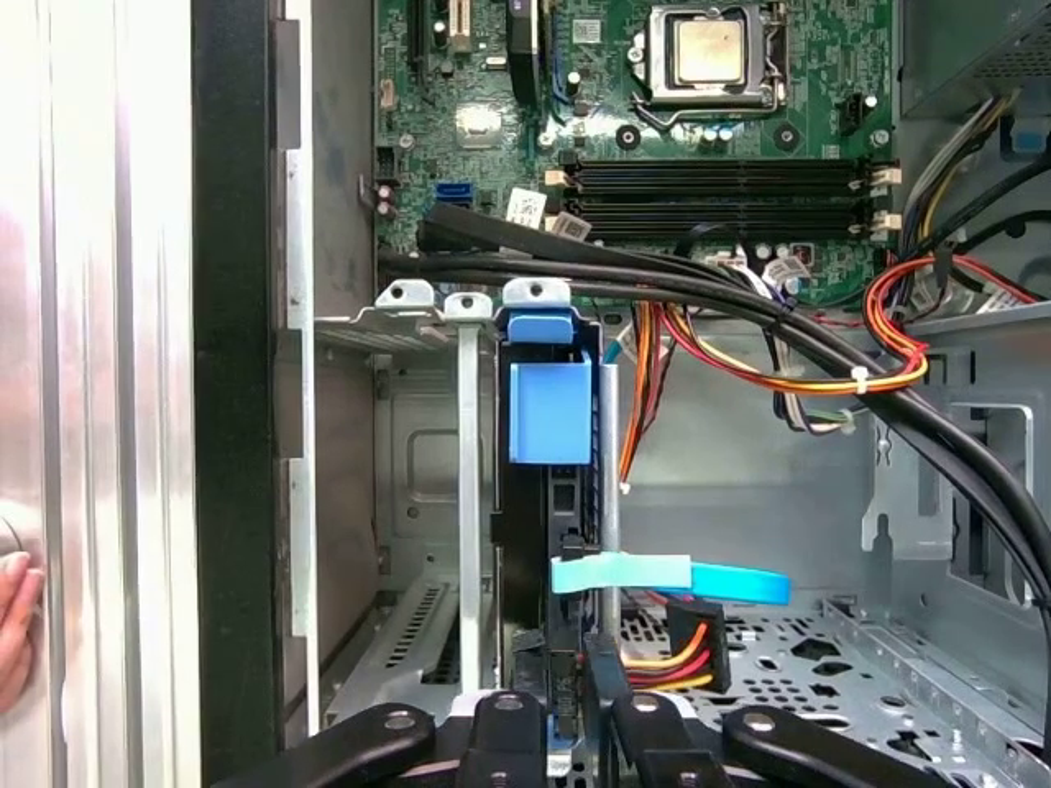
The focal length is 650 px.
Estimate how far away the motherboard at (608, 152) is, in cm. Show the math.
Actual size ≈ 24.3 cm
Edges: (376, 152), (892, 152)
Apparent size = 892 - 376 = 516 px
Depth = focal length · actual size / apparent size = 650 · 24.3 / 516 = 30.6 cm
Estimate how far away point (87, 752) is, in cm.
33.3
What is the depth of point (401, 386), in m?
0.322
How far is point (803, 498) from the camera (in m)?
0.324
